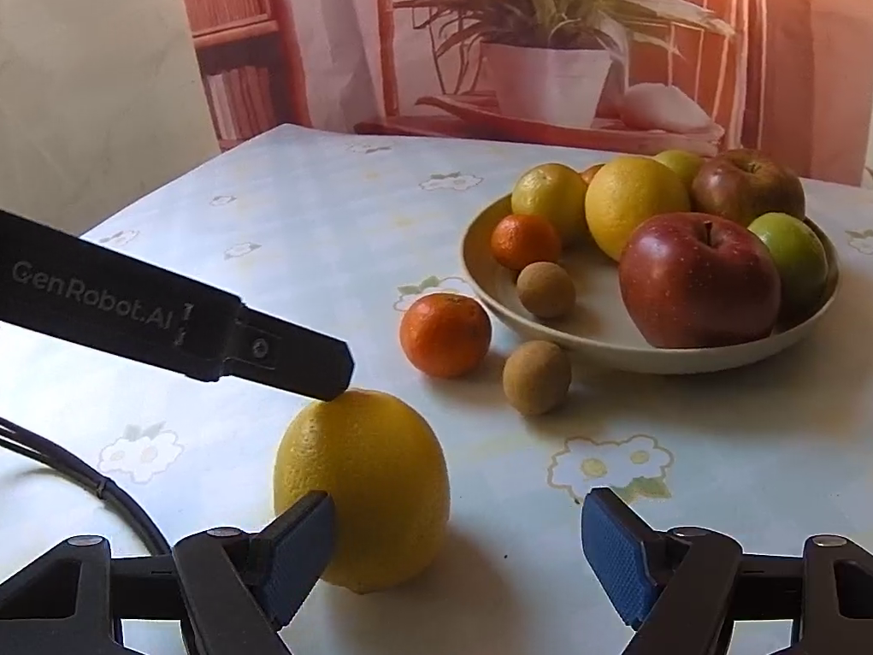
Measured side to side, is the brown fruit at 537,376 larger than 1.2 centimetres? Yes or no?
yes
Farther one, the large yellow fruit at 632,187 or the brown fruit at 537,376?
I'd go with the large yellow fruit.
I'm wondering whether the small brown longan at 546,292 is less wide than 1 centimetre. Yes or no?
no
